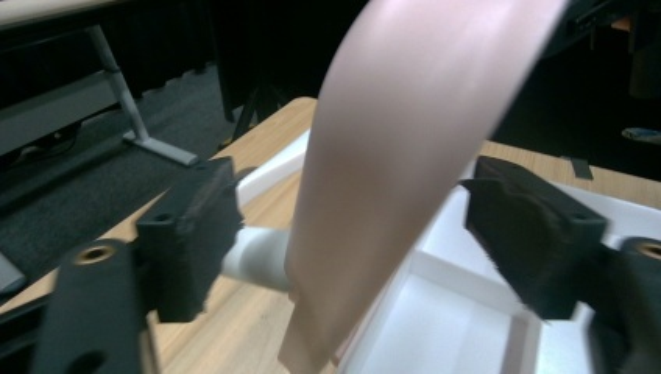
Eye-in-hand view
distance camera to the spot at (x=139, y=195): 1.44 m
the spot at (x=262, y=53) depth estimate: 1.38 m
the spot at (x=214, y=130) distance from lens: 1.83 m
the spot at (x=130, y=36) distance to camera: 1.97 m
